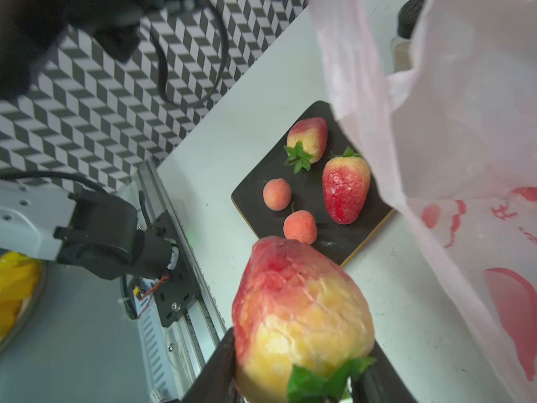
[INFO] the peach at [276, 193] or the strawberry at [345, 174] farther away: the peach
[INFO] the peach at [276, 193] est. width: 0.038 m
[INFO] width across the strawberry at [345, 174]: 0.049 m
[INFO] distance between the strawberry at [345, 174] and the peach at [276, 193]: 0.093 m
